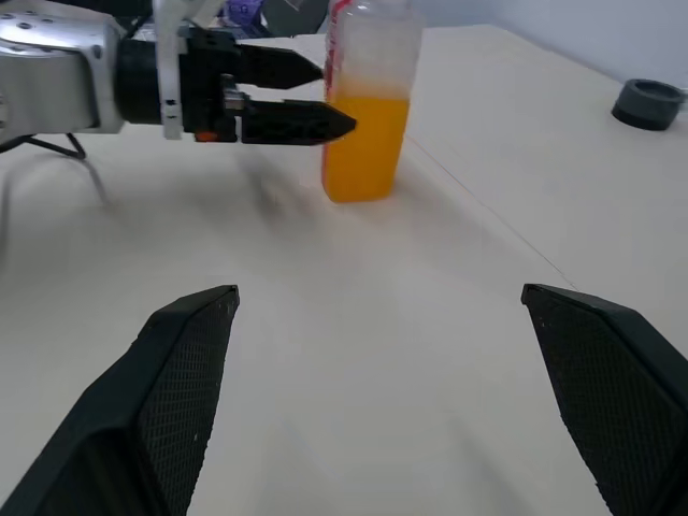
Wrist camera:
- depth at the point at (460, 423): 20.1 centimetres
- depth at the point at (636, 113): 47.1 centimetres
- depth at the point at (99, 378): 6.3 centimetres
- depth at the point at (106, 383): 6.1 centimetres
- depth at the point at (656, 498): 6.2 centimetres
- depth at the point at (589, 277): 28.4 centimetres
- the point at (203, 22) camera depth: 25.5 centimetres
